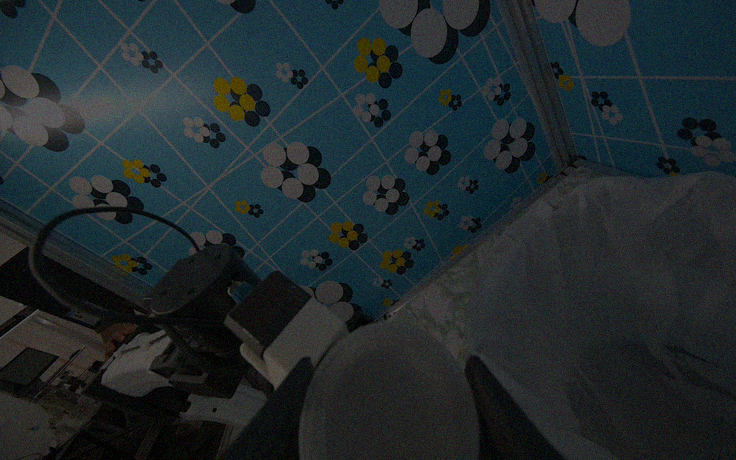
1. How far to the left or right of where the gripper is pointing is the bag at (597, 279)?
Right 244 mm
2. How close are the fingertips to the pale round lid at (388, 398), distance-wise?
Around 17 mm
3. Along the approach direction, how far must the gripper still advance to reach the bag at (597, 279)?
Around 177 mm
